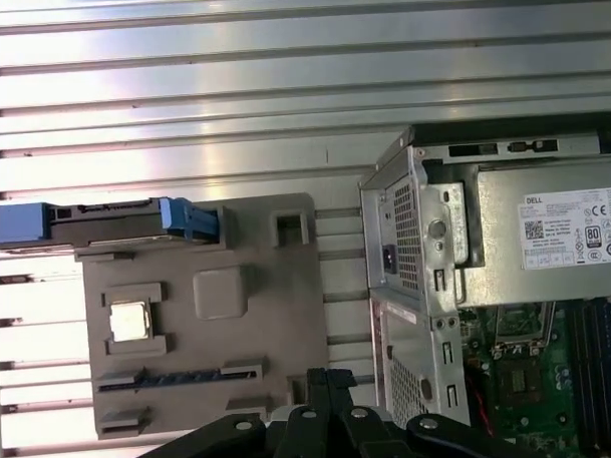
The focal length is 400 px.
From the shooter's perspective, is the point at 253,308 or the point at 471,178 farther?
the point at 253,308

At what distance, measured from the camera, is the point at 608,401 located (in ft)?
1.16

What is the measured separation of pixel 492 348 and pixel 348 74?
0.29 metres

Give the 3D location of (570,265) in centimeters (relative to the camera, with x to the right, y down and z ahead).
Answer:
(15.0, 2.0, 22.3)

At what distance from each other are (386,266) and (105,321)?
0.26 meters

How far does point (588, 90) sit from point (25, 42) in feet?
1.82

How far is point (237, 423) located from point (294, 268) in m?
0.26

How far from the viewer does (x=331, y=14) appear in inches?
15.36

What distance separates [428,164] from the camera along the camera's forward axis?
214 mm

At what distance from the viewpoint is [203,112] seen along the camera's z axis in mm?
381

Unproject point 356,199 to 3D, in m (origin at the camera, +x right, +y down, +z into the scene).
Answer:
(0.049, -0.028, 0.380)

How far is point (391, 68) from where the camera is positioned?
38.9cm

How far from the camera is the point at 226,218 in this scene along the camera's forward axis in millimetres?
341

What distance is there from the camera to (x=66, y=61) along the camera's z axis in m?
0.38

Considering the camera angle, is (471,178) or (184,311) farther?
(184,311)

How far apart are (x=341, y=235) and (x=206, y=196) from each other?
0.13 meters

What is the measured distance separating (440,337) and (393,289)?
12.0cm

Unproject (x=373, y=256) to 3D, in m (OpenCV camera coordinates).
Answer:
(0.063, 0.025, 0.366)

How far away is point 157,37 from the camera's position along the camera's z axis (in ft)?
1.26

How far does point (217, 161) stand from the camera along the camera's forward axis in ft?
1.24

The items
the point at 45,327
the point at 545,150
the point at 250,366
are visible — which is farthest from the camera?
the point at 45,327

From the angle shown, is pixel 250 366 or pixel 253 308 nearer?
pixel 250 366

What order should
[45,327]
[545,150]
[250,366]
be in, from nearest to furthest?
[545,150] → [250,366] → [45,327]
